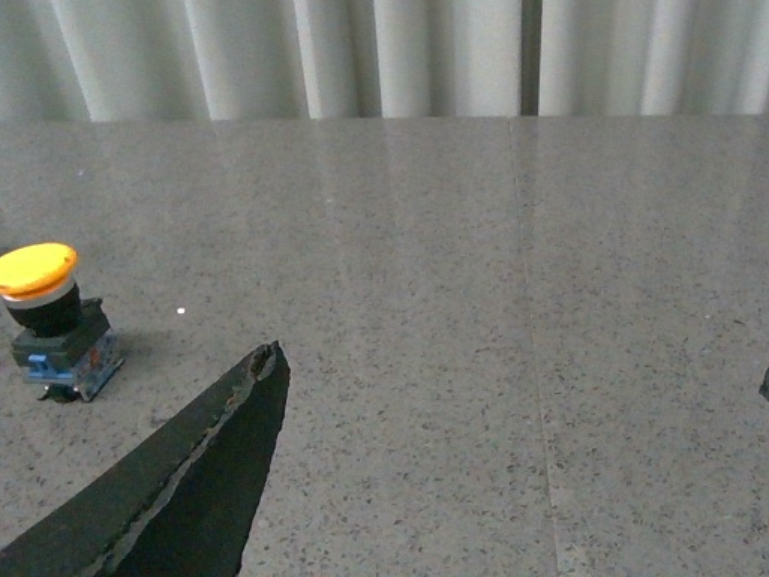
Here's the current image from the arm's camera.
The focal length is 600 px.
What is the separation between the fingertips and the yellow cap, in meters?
0.265m
